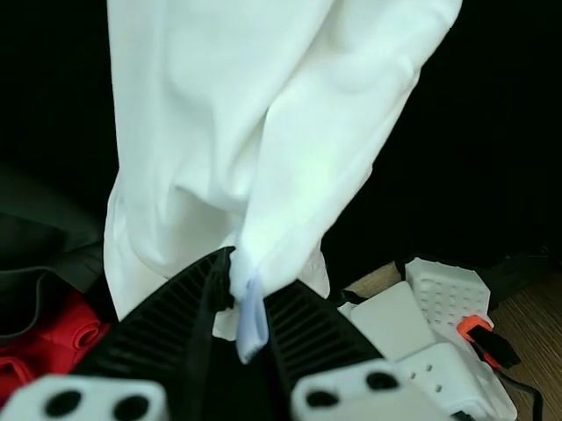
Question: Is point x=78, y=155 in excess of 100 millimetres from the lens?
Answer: Yes

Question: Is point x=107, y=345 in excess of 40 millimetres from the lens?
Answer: Yes

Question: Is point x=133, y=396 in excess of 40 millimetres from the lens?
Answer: Yes

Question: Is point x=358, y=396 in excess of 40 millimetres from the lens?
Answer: Yes

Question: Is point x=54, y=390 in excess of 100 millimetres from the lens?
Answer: No

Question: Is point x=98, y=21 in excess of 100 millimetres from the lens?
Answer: Yes

